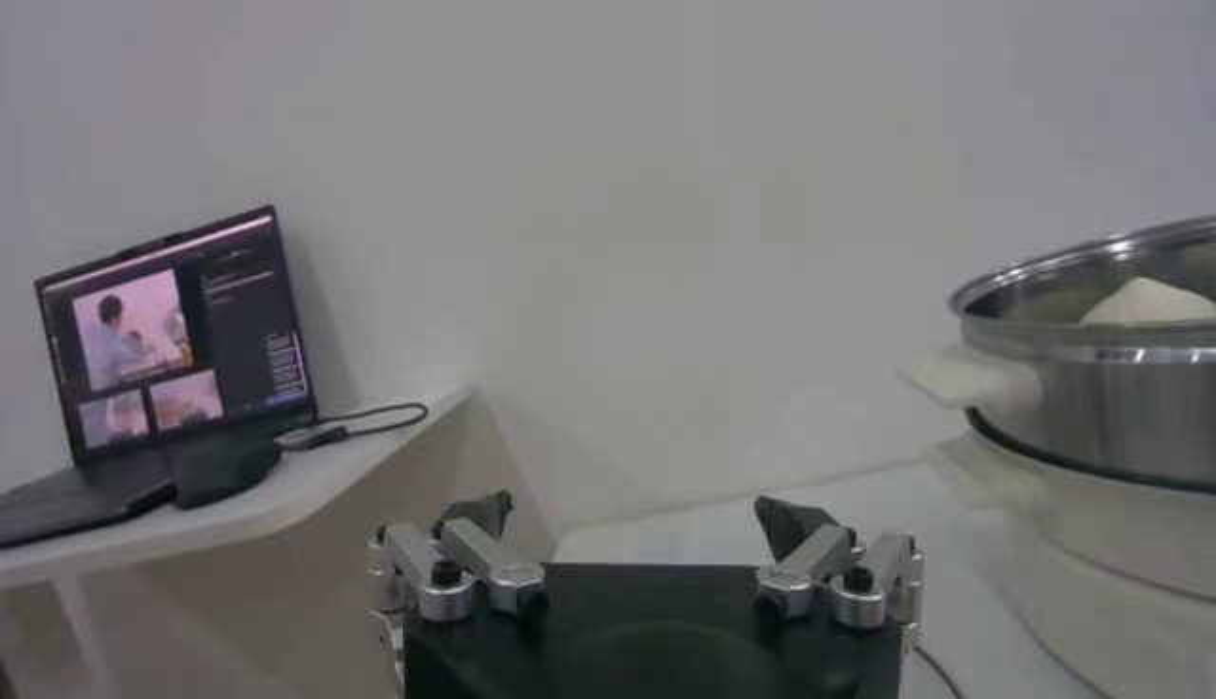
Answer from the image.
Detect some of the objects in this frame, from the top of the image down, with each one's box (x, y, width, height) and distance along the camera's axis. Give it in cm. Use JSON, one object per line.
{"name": "black laptop", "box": [0, 207, 315, 340], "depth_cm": 77.0}
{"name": "white electric steamer pot", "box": [904, 218, 312, 481], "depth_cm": 29.6}
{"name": "black cable", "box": [277, 403, 152, 49], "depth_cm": 58.8}
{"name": "black computer mouse", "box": [171, 433, 110, 76], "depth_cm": 48.0}

